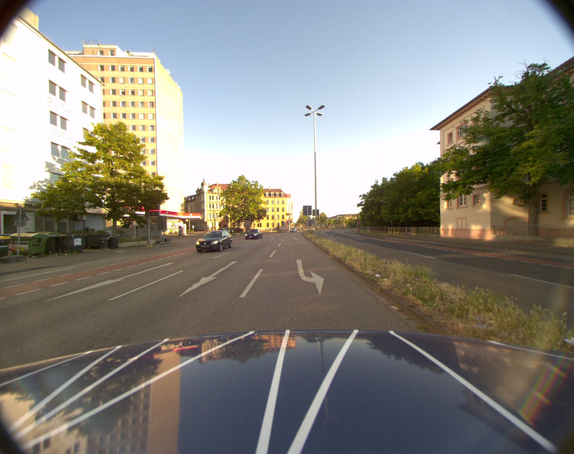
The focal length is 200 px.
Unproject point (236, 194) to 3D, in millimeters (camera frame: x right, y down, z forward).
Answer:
(-13633, -9233, 53137)

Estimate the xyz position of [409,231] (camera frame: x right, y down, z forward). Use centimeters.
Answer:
(1862, 31, 3093)

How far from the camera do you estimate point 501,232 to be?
56.7ft

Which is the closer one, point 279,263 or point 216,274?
point 216,274

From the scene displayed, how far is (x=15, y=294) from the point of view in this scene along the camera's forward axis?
5858mm

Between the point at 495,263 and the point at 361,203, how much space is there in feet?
131

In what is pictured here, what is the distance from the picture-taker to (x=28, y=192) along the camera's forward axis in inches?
647

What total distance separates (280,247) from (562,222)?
21.9 meters

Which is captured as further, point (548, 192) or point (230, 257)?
point (548, 192)

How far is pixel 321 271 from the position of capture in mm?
7477

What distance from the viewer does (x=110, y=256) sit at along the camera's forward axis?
13.9 metres

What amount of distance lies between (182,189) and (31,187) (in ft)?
146

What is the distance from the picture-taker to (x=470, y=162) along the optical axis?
1586cm

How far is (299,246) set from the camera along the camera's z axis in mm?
16805

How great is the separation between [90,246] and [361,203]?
45723mm

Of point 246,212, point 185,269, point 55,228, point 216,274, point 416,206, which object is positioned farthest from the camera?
point 246,212

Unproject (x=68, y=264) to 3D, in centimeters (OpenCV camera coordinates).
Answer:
(-1240, 197, 1141)

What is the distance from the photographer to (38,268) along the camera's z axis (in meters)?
10.1

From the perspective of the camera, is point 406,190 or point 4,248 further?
point 406,190

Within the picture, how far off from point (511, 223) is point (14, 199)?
1591 inches

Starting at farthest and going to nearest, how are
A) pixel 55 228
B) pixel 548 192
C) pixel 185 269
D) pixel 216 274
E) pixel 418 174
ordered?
pixel 418 174
pixel 55 228
pixel 548 192
pixel 185 269
pixel 216 274

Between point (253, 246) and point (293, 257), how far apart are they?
26.2ft

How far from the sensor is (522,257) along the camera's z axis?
1049 cm
